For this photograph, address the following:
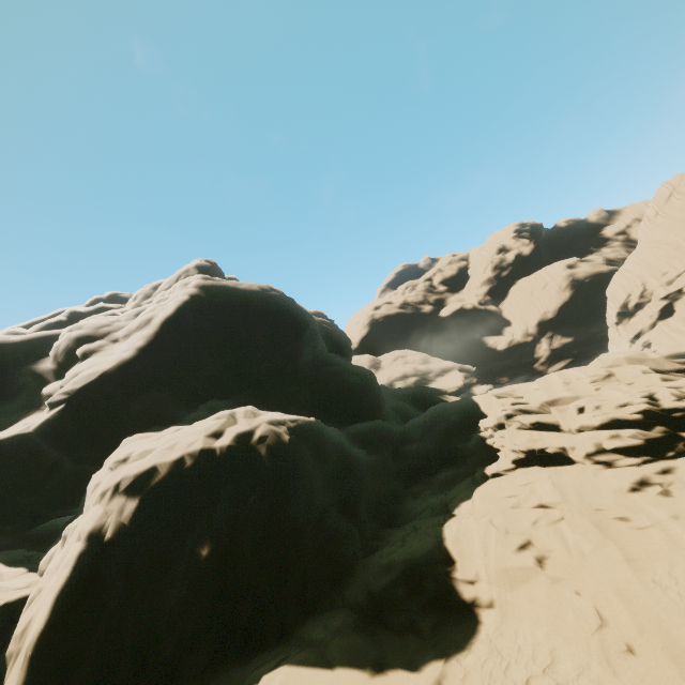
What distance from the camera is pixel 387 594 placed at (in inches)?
381

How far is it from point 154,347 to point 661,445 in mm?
26424

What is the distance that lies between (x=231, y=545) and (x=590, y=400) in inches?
543

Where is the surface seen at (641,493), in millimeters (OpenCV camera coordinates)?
(8052, 4076, 9219)

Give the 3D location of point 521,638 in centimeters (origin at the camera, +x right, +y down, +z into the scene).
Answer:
(396, 653, 756)

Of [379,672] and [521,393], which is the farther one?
[521,393]

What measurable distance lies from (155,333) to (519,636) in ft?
81.5

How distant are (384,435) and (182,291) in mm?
20370

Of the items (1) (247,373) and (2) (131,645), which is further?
(1) (247,373)

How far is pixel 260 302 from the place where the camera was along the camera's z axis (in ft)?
103

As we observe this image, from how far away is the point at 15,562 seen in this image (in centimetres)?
1282

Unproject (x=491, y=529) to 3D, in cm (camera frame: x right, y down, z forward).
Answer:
(459, 574, 1053)

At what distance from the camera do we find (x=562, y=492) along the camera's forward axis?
10.8 meters

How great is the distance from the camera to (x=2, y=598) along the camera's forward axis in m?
10.2

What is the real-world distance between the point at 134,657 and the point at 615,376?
19.2 m

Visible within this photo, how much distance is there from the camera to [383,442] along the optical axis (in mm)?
21609

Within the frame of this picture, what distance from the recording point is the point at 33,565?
500 inches

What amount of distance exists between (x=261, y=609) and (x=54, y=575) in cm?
634

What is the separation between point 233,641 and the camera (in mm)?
8992

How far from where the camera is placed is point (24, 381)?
2753 cm

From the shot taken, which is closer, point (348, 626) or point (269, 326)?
point (348, 626)

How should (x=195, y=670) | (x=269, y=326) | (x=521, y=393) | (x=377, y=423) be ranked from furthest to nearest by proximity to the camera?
(x=269, y=326) > (x=377, y=423) > (x=521, y=393) > (x=195, y=670)

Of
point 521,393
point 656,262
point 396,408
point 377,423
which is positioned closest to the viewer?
point 521,393
